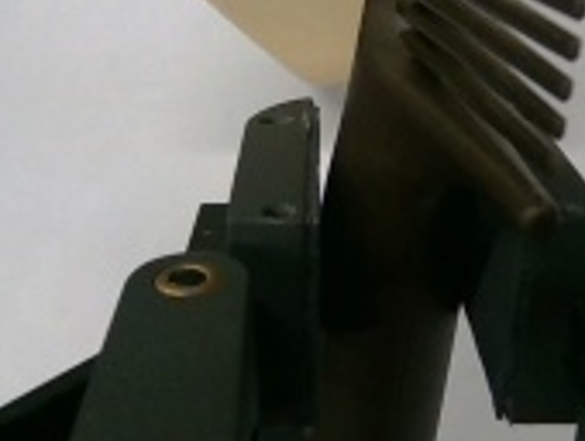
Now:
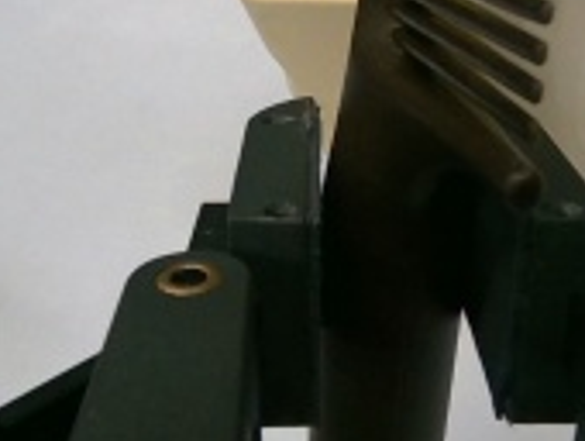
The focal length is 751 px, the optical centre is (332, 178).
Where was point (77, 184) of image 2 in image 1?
[77, 142]
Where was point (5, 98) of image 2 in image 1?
[4, 90]
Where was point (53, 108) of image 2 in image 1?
[44, 85]
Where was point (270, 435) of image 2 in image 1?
hidden
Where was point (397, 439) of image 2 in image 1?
on the gripper
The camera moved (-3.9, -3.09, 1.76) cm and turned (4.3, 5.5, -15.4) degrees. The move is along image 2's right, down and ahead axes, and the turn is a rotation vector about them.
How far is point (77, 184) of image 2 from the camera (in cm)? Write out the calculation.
Match in image 1: (77, 142)
Lens distortion: small
With the camera's turn undone = (77, 142) rotated by (-4.3, -5.5, 15.4) degrees = (8, 119)
Disparity in x = 8 - 77 = -69 px
Pixels from centre = 8 - 332 = -324 px
Depth = (focal length · move right - pixels from centre · move ahead) / disparity = (751 · (-3.9) - (-324) · 1.76) / (-69) = (-2928.9 - (-570.24)) / (-69) = -2358.66 / (-69) = 34.2 cm
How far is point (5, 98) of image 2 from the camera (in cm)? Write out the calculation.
Match in image 1: (4, 90)
Lens distortion: small
With the camera's turn undone = (4, 90) rotated by (-4.3, -5.5, 15.4) degrees = (-51, 47)
Disparity in x = -51 - 5 = -56 px
Pixels from centre = -51 - 332 = -383 px
Depth = (focal length · move right - pixels from centre · move ahead) / disparity = (751 · (-3.9) - (-383) · 1.76) / (-56) = (-2928.9 - (-674.08)) / (-56) = -2254.82 / (-56) = 40.3 cm
